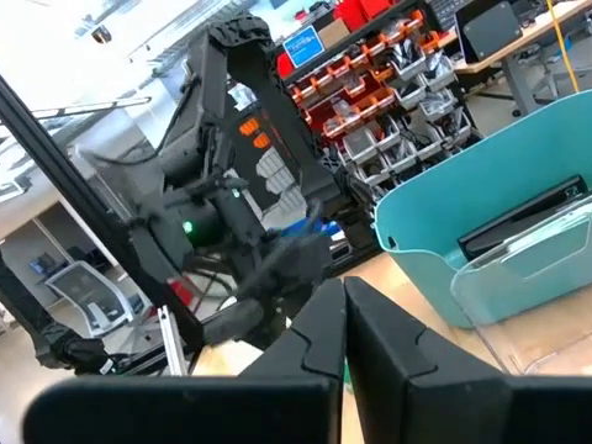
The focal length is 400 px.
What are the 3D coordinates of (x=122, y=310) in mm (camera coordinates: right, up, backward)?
(-1430, -728, -3295)

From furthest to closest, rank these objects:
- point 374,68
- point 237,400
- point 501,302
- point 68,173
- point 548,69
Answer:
point 548,69
point 374,68
point 68,173
point 501,302
point 237,400

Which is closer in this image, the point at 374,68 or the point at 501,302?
the point at 501,302

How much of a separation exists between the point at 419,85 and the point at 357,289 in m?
2.209

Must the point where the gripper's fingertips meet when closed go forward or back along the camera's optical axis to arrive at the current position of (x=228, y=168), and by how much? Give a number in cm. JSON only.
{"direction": "forward", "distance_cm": 29.3}

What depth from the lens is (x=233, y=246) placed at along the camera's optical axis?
40.3cm

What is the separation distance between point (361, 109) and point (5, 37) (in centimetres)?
341.3

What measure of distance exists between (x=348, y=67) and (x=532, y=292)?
6.423 feet

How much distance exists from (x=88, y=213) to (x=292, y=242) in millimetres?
432

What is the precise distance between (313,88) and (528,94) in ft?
4.191

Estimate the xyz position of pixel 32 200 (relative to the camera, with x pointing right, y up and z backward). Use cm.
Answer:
(-310.7, 25.5, -471.5)

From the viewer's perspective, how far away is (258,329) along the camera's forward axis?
362mm

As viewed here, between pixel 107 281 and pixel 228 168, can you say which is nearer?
pixel 228 168

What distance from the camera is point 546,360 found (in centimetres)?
32.4

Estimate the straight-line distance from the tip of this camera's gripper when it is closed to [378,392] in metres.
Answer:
0.039

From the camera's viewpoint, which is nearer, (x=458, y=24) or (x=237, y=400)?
(x=237, y=400)

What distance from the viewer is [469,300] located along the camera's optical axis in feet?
1.154

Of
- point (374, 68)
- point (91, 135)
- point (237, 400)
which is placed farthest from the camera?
point (91, 135)

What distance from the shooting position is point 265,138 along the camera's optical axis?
8.920 feet

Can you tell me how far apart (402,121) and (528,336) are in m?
1.984

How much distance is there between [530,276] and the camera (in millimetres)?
332

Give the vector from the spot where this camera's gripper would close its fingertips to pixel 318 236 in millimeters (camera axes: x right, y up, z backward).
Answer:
(10, 5, -284)

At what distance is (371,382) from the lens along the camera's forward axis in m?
0.076

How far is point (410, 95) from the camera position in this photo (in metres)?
2.073

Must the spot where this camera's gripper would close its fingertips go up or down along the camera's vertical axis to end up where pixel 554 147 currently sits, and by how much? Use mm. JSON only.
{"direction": "up", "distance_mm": 107}

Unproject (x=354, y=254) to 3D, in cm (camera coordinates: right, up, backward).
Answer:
(9.8, -5.5, -66.5)

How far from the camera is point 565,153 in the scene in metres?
0.456
